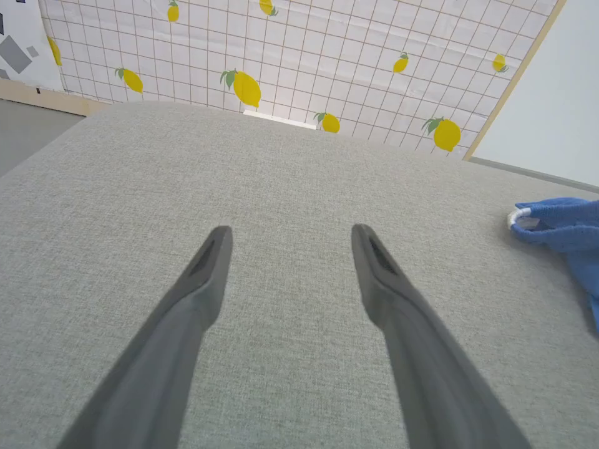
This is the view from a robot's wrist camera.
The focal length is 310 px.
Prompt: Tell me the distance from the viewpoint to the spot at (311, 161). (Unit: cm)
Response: Approximately 31.8 centimeters.

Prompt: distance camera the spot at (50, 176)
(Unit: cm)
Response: Approximately 24.3 centimeters.

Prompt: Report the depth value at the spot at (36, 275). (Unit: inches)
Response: Approximately 6.8 inches.

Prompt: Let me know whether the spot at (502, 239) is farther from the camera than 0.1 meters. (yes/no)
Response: Yes.

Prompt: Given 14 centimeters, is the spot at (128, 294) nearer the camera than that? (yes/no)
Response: No.

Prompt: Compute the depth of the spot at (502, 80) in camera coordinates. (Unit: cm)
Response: Approximately 77.3 centimeters.

